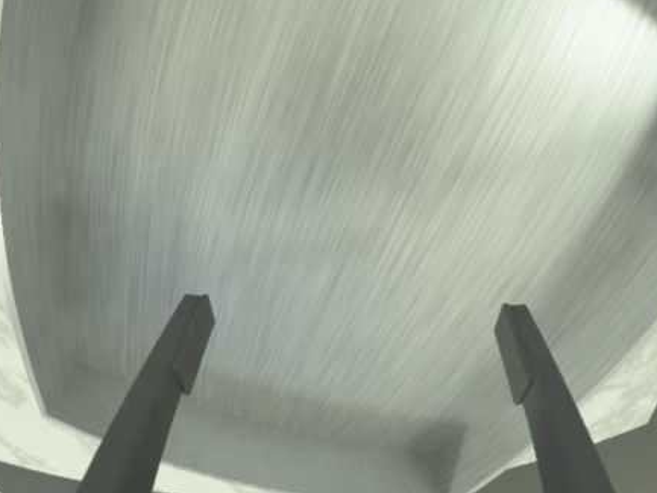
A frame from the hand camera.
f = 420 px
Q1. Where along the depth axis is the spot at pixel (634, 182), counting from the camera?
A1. 13.0 centimeters

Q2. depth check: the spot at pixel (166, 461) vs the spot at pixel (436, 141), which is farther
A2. The spot at pixel (166, 461)

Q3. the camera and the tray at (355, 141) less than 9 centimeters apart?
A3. Nope

